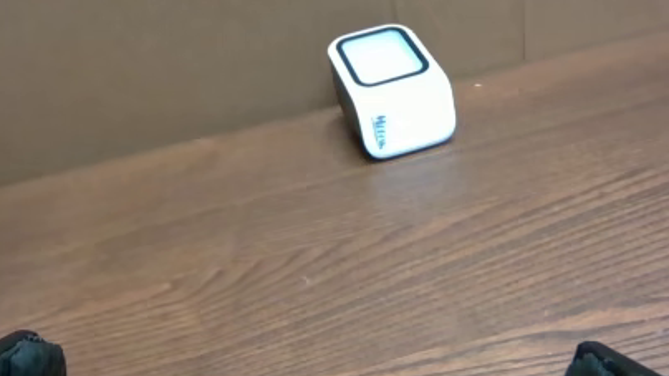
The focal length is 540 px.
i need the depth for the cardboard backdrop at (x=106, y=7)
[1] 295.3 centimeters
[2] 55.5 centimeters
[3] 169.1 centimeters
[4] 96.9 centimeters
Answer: 2
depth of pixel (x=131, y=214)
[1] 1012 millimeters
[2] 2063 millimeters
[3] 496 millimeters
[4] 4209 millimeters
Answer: 3
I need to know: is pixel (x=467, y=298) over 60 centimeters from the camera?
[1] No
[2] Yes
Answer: 1
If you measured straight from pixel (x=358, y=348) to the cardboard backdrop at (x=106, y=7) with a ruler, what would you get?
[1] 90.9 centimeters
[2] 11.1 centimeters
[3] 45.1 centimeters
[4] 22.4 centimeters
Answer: 3
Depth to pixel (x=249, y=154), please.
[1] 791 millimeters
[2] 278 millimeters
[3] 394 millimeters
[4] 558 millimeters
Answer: 4
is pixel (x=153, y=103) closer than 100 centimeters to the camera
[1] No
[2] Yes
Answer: 2
